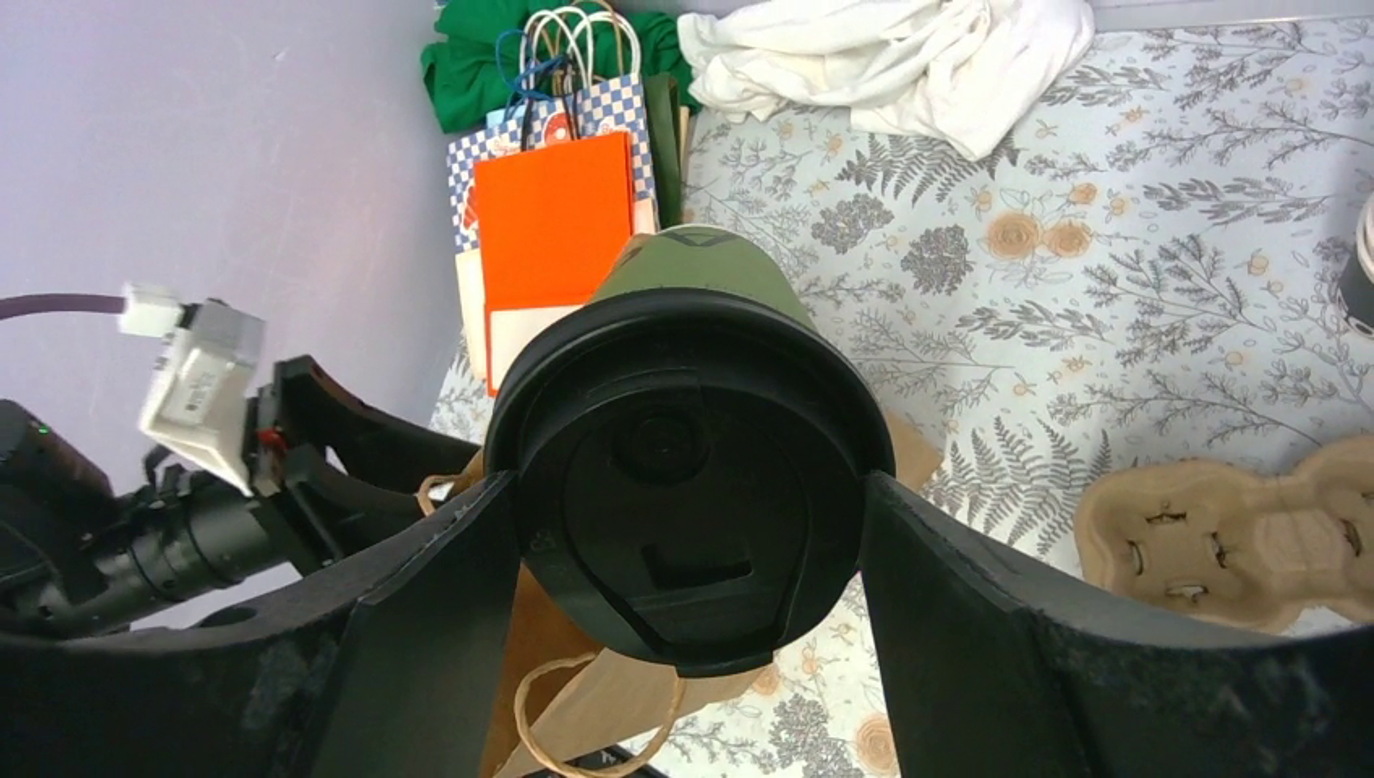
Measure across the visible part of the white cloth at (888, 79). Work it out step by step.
True size ≈ 33.1 cm
Edges: (695, 79), (1053, 79)
Apparent size = 1053 - 695 = 358 px
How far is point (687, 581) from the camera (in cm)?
14.8
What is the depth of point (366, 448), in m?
0.373
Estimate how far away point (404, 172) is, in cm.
81.6
